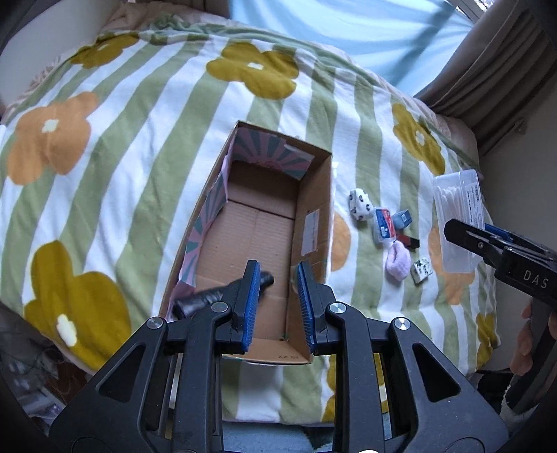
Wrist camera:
Operator: Distance of point (304, 375) from the lens, in centimeters?
Robot: 25.7 cm
Operator: What's the camera depth reading for point (422, 104), in centimeters?
Robot: 67.9 cm
Operator: From this vantage point, how far off is point (337, 44), in centimeters?
Robot: 74.5 cm
Operator: Say the depth of point (235, 141). I need it in centimeters.
Robot: 33.5 cm
